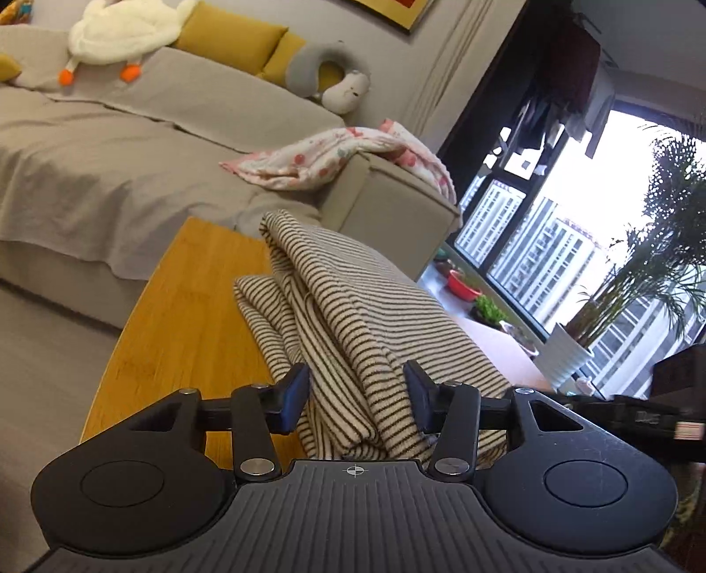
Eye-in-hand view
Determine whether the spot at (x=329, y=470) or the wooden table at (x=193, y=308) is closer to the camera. The spot at (x=329, y=470).
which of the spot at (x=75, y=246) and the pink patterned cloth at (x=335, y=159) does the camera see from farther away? The pink patterned cloth at (x=335, y=159).
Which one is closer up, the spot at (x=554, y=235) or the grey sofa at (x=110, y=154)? The grey sofa at (x=110, y=154).
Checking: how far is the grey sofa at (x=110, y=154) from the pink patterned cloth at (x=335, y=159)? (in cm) 52.8 centimeters.
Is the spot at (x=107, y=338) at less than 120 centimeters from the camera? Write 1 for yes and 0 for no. 1
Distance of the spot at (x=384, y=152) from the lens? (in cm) 74.5 centimeters.
